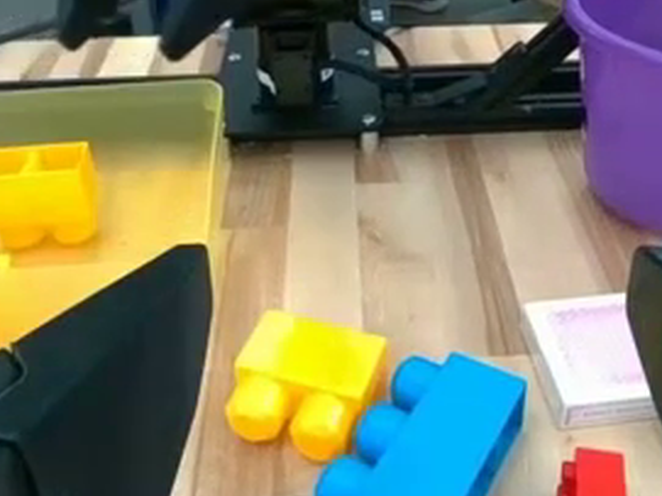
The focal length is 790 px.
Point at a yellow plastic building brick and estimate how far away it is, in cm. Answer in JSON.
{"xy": [311, 362], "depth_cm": 36.7}
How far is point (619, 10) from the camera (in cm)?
50.7
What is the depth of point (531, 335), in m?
0.406
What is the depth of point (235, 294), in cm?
45.3
